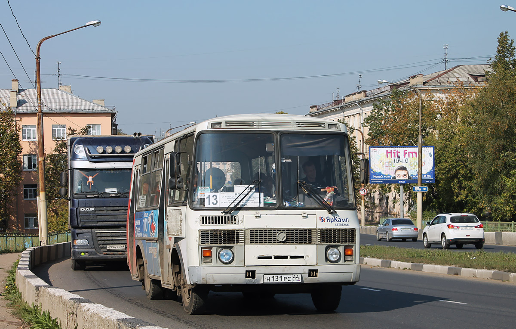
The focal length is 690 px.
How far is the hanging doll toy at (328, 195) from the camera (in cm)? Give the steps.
Edge pixels: (331, 186), (331, 206)
Actual span ≈ 27.5 cm
Span in pixels = 206 − 186 = 20 px
Distance = focal length × actual span / span in pixels = 690 × 27.5 / 20 = 948.8 cm
